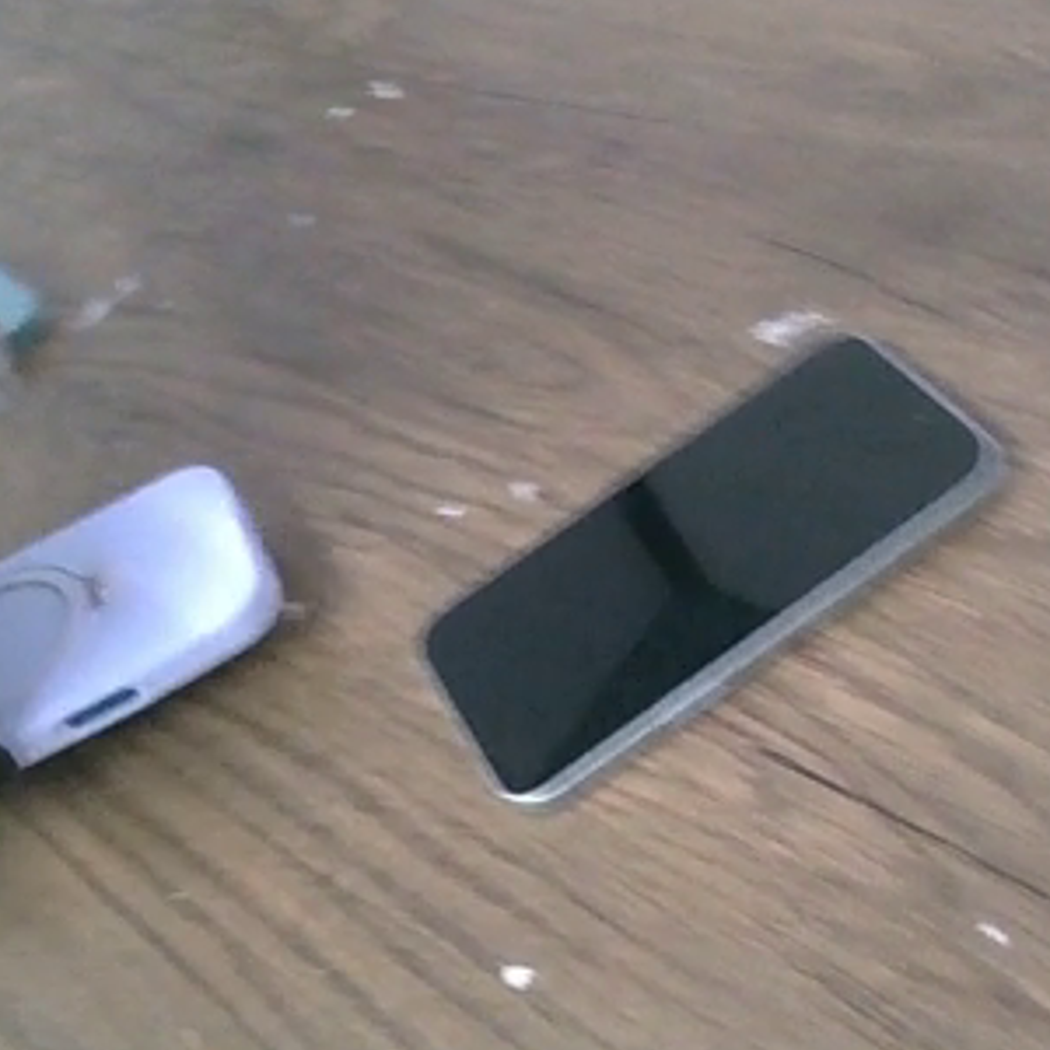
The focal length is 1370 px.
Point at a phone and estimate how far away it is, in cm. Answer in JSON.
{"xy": [638, 610], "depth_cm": 34.4}
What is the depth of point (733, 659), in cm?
32.8
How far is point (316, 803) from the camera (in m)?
0.355
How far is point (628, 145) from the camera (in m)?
0.458
